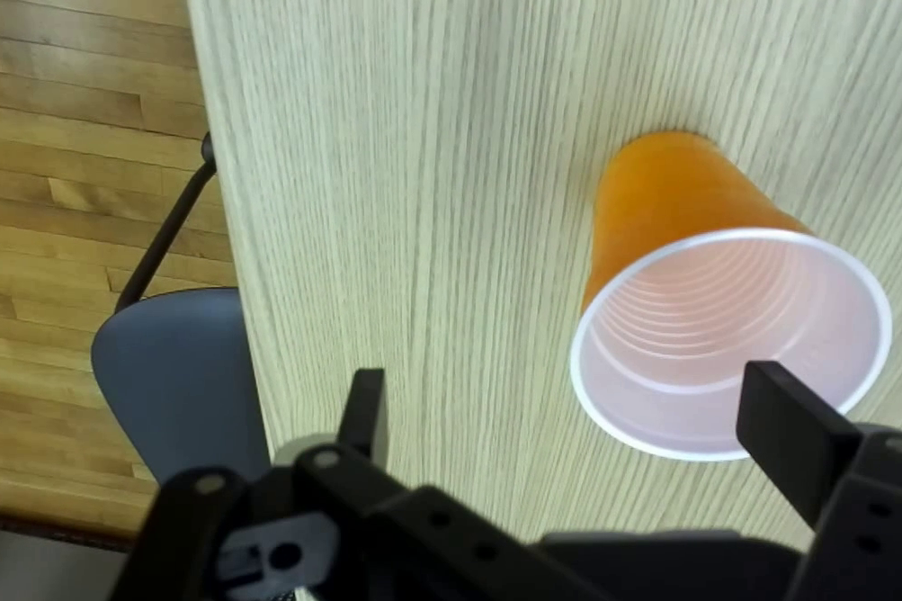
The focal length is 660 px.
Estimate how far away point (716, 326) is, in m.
0.249
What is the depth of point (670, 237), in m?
0.183
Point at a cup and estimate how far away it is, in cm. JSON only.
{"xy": [719, 289], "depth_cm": 25.3}
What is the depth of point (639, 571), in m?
0.091
